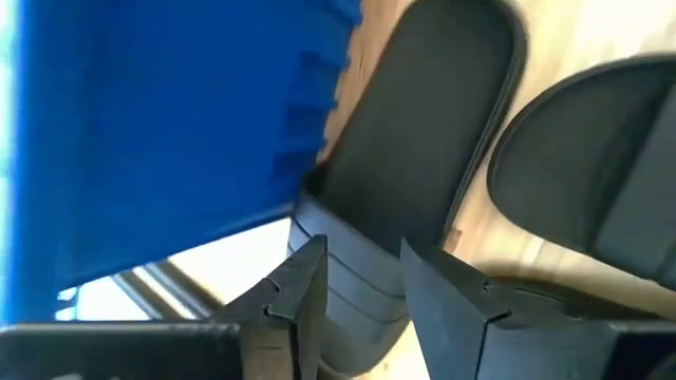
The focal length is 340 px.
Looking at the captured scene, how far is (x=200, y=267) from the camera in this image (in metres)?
0.365

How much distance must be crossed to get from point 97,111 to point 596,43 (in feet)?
0.763

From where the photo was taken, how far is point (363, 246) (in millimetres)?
191

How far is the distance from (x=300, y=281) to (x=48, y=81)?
0.305ft

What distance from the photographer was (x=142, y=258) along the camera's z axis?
0.152 m

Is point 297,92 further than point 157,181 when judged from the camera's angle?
Yes

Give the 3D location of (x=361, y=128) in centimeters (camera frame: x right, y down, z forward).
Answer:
(1.4, -4.4, 23.1)

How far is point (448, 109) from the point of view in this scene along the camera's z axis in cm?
19.7

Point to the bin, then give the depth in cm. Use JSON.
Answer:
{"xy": [158, 126], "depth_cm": 13.6}

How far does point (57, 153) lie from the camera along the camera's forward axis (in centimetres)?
10.4

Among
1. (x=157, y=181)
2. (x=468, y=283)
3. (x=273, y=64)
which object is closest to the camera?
(x=468, y=283)

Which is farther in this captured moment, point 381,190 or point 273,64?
point 381,190

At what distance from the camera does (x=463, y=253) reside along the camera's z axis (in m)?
0.223

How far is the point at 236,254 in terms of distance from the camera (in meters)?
0.335

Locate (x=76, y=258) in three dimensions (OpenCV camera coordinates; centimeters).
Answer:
(-9.6, 2.4, 12.3)

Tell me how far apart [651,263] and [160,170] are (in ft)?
0.754

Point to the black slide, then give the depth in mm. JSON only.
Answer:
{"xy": [354, 280], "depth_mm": 200}

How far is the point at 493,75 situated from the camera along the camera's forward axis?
0.184m

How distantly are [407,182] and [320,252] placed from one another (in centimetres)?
13.4
